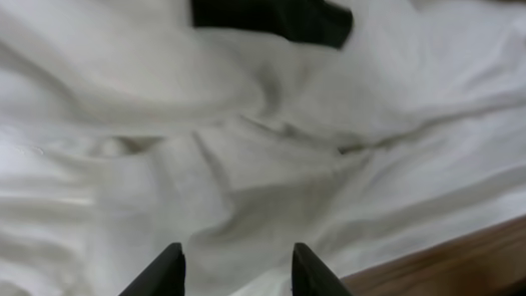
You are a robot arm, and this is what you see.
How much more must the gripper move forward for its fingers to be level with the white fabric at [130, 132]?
2.7 inches.
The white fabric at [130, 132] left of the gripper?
Yes.
